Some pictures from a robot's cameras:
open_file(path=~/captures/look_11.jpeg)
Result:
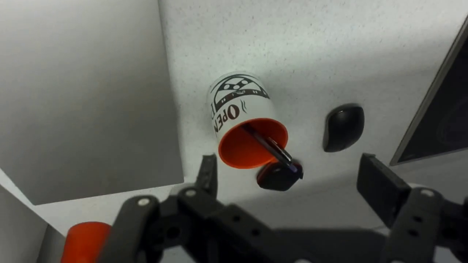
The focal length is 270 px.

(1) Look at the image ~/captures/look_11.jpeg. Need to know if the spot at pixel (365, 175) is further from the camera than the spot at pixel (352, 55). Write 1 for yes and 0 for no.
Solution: 0
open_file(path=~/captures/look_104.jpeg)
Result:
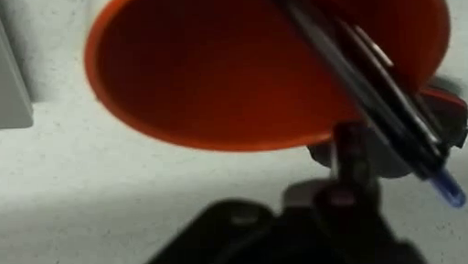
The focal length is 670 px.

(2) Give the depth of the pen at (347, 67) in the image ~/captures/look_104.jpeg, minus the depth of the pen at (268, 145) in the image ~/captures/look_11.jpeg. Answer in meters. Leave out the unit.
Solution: -0.158
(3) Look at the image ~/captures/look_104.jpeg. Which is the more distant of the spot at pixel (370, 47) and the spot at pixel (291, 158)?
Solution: spot at pixel (291, 158)
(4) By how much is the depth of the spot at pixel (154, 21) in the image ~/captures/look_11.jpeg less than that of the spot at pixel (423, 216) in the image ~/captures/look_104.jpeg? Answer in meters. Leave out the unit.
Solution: 0.193
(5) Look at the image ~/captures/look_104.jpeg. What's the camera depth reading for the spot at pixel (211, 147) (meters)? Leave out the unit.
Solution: 0.181
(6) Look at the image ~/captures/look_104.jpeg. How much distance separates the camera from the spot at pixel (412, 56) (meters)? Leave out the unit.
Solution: 0.163
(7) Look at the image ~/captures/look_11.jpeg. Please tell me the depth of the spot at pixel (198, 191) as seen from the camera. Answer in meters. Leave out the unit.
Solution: 0.118
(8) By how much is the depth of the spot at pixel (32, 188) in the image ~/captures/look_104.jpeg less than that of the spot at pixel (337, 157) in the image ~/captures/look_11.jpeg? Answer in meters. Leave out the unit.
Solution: 0.101
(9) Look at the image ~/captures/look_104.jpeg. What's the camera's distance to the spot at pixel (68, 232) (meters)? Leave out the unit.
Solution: 0.485
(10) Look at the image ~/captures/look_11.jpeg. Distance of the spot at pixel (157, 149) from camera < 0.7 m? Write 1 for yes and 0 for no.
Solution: 1
